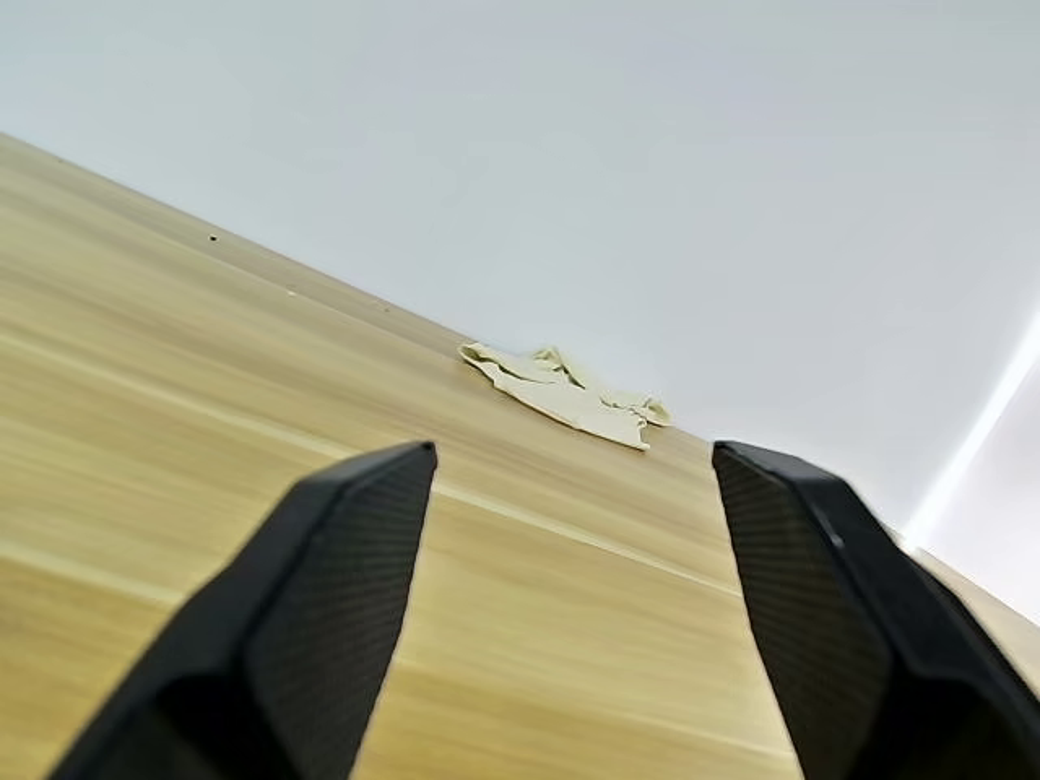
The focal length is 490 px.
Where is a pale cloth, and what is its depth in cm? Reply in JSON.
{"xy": [546, 381], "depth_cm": 56.7}
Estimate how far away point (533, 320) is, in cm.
60.8
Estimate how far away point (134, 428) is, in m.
0.212
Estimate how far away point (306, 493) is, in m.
0.067
